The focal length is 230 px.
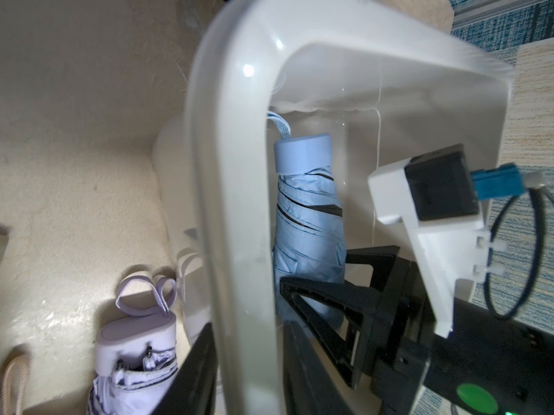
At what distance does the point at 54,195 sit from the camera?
0.127 meters

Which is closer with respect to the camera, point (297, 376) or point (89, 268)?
point (297, 376)

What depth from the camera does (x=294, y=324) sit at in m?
0.093

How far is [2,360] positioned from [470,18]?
33.00 inches

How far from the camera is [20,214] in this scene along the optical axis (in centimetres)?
11.8

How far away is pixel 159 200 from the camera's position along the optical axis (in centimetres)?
16.9

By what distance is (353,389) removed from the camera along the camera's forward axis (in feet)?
0.512

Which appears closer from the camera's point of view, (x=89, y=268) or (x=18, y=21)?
(x=18, y=21)

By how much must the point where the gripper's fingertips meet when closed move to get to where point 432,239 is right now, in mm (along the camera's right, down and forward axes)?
(85, -34, 26)

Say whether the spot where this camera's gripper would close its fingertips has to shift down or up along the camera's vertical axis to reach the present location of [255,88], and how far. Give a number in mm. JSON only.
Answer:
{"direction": "up", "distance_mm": 73}

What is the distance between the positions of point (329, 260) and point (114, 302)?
0.161 meters

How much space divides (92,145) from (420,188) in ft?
0.619

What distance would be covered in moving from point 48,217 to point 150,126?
8.3 cm

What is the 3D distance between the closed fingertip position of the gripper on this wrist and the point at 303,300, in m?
0.090

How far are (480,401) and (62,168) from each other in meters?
0.264

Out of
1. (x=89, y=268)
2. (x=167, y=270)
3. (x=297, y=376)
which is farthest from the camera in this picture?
(x=167, y=270)

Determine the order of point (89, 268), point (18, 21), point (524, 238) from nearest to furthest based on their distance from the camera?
point (18, 21) < point (89, 268) < point (524, 238)

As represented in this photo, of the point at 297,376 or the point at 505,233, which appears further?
the point at 505,233

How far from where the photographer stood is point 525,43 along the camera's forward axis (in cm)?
48.5

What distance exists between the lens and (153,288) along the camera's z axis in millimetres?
171

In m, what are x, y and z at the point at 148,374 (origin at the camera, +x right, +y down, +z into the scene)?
(-0.087, 0.105, 0.151)

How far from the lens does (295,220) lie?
179mm

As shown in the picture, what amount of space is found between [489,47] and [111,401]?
787 millimetres

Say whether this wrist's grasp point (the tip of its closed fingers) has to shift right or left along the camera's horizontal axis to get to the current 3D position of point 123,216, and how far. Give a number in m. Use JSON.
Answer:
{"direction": "left", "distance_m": 0.099}

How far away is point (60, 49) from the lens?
4.65 inches

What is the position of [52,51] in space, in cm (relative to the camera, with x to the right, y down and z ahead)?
(-12.7, -8.3, 11.6)

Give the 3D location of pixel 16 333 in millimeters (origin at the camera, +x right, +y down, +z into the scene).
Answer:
(-156, 71, 125)
